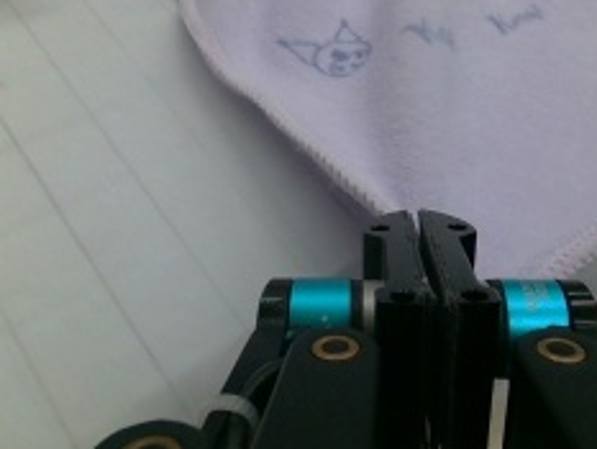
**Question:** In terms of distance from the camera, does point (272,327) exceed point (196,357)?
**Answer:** No

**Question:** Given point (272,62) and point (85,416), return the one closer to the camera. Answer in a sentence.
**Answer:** Of point (272,62) and point (85,416), the lower depth value goes to point (85,416).

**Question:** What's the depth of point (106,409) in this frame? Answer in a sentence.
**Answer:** Point (106,409) has a depth from the camera of 0.116 m.

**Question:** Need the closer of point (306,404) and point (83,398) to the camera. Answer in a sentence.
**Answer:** The nearer to the camera, of point (306,404) and point (83,398), is point (306,404).

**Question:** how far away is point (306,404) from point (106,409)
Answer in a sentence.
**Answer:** Taking depth into account, point (106,409) and point (306,404) are 0.070 m apart.

